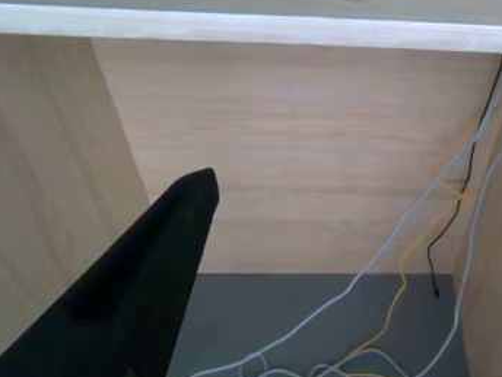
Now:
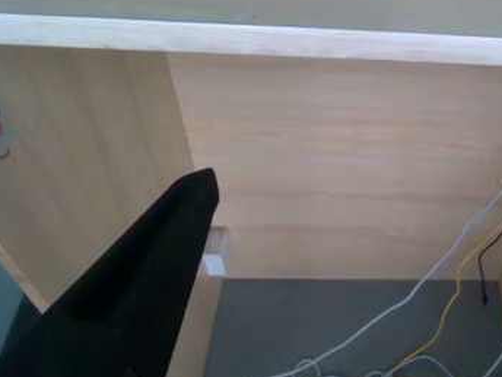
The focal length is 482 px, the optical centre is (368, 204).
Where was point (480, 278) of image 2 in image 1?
[430, 272]
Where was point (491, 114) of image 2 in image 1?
[423, 105]
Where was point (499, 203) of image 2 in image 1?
[435, 195]
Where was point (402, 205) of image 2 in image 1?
[345, 197]
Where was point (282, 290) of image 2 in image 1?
[234, 283]
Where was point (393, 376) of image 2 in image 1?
[339, 369]
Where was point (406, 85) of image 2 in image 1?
[334, 76]
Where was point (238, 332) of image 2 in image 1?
[188, 325]
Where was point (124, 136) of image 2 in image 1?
[33, 126]
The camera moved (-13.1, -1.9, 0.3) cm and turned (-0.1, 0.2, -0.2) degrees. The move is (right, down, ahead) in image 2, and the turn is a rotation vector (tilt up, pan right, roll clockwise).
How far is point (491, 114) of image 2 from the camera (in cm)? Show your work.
In image 1: (423, 105)
Lens distortion: small
With the camera's turn undone = (423, 105) rotated by (0.1, -0.2, 0.2) degrees = (422, 104)
Disparity in x = 422 − 491 = -69 px
Pixels from centre = 422 − 368 = 54 px
Depth = (focal length × move right − pixels from centre × move ahead) / disparity = (482 × (-13.1) − 54 × 0.3) / (-69) = (-6314.2 − 16.2) / (-69) = -6330.4 / (-69) = 91.7 cm
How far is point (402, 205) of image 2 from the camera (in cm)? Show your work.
In image 1: (345, 197)
Lens distortion: small
With the camera's turn undone = (345, 197) rotated by (0.1, -0.2, 0.2) degrees = (343, 196)
Disparity in x = 343 − 402 = -59 px
Pixels from centre = 343 − 368 = -25 px
Depth = (focal length × move right − pixels from centre × move ahead) / disparity = (482 × (-13.1) − (-25) × 0.3) / (-59) = (-6314.2 − (-7.5)) / (-59) = -6306.7 / (-59) = 106.9 cm
